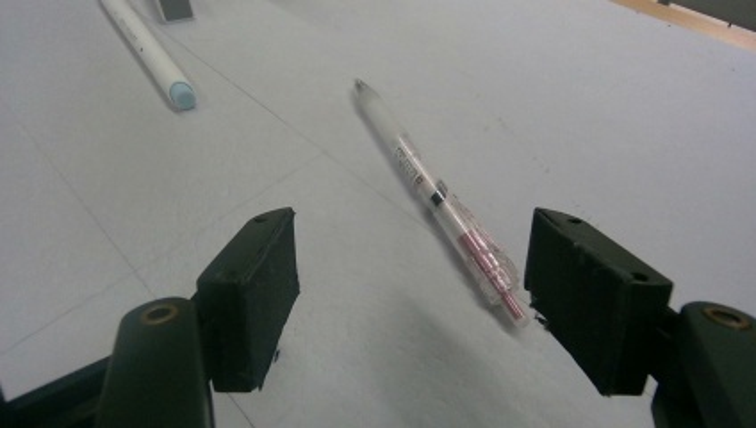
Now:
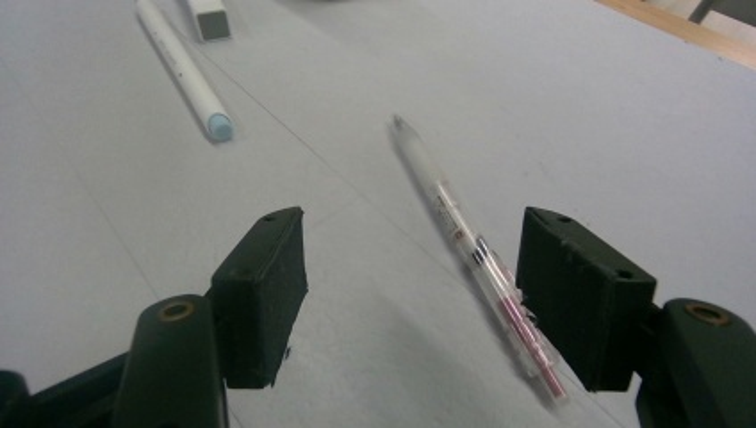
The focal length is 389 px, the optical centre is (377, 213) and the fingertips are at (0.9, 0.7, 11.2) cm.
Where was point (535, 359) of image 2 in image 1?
[494, 285]
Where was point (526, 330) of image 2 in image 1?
[485, 260]
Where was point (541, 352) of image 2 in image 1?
[499, 278]
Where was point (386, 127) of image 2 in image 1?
[347, 91]
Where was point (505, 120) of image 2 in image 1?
[465, 82]
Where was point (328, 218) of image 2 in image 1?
[292, 173]
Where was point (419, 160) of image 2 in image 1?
[380, 118]
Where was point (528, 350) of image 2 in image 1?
[487, 277]
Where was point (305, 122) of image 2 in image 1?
[268, 90]
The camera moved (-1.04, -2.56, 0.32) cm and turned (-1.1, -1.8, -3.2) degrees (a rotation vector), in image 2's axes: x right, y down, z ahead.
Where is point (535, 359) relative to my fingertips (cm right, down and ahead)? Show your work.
Match in image 1: (494, 285)
Lens distortion: small
Without the rotation = (494, 285) rotated by (1.1, 1.8, 3.2) degrees = (503, 285)
Parallax in y = 285 - 359 = -74 px
Pixels from centre = 285 - 213 = 72 px
Depth = (focal length * move down - pixels from centre * move ahead) / parallax = (389 * (-2.56) - 72 * 0.32) / (-74) = (-995.84 - 23.04) / (-74) = -1018.88 / (-74) = 13.8 cm
Right of the camera = (x - centre x) * depth / focal length = (535 - 377) * 13.8 / 389 = 5.6 cm
Down from the camera = (y - centre y) * depth / focal length = (359 - 213) * 13.8 / 389 = 5.2 cm
From the fingertips = (right, down, depth) - fingertips = (5.6, 5.2, 13.8) - (0.9, 0.7, 11.2) = (4.7, 4.5, 2.6) cm
Between the fingers? no
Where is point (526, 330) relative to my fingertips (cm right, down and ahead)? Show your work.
Match in image 1: (485, 260)
Lens distortion: small
Without the rotation = (485, 260) rotated by (1.1, 1.8, 3.2) degrees = (495, 259)
Parallax in y = 259 - 330 = -71 px
Pixels from centre = 259 - 213 = 46 px
Depth = (focal length * move down - pixels from centre * move ahead) / parallax = (389 * (-2.56) - 46 * 0.32) / (-71) = (-995.84 - 14.72) / (-71) = -1010.56 / (-71) = 14.2 cm
Right of the camera = (x - centre x) * depth / focal length = (526 - 377) * 14.2 / 389 = 5.4 cm
Down from the camera = (y - centre y) * depth / focal length = (330 - 213) * 14.2 / 389 = 4.3 cm
From the fingertips = (right, down, depth) - fingertips = (5.4, 4.3, 14.2) - (0.9, 0.7, 11.2) = (4.5, 3.6, 3.0) cm
Between the fingers? no
